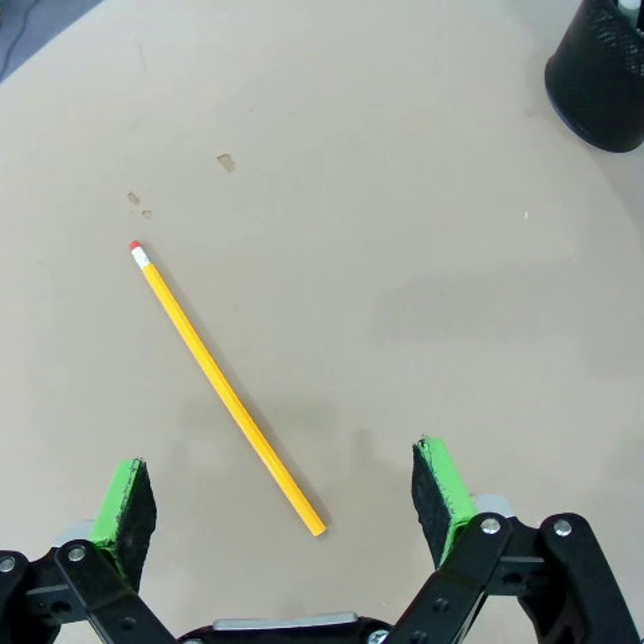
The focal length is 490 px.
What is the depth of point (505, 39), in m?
0.245
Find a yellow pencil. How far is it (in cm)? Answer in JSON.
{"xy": [227, 388], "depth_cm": 24.6}
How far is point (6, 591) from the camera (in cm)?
8.1
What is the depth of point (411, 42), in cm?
25.4
